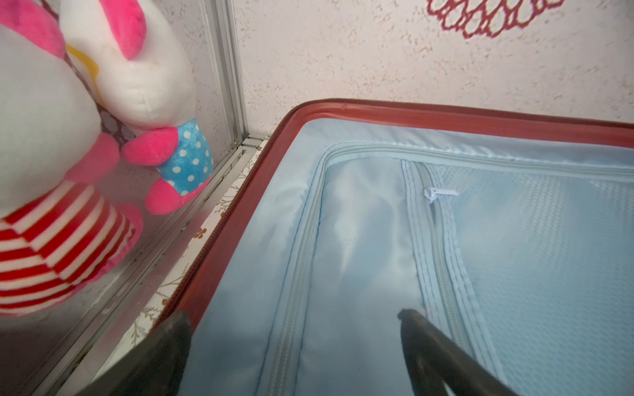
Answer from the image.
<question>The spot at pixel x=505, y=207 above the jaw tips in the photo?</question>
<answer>Yes.</answer>
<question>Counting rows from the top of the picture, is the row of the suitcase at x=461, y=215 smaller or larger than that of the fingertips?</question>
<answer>Smaller.</answer>
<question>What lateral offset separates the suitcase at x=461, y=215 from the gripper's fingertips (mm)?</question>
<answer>Right by 109 millimeters.</answer>
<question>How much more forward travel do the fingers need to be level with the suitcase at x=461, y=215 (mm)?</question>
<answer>67 millimeters.</answer>
